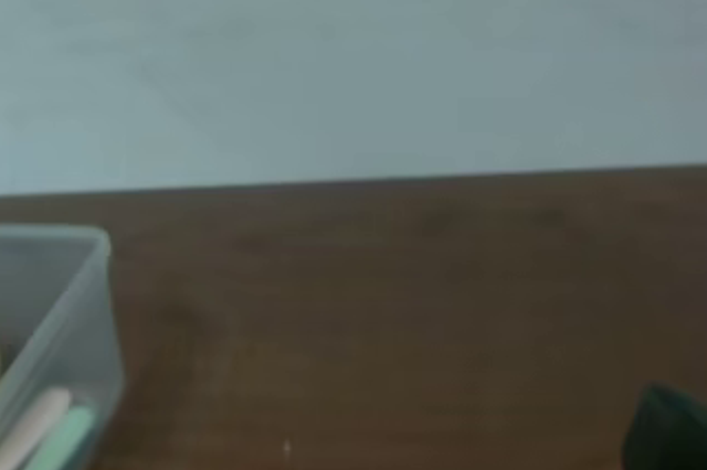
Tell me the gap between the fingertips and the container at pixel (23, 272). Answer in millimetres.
347 millimetres
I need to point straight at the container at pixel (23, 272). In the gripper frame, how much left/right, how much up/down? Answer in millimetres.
146 millimetres to the left and 151 millimetres down
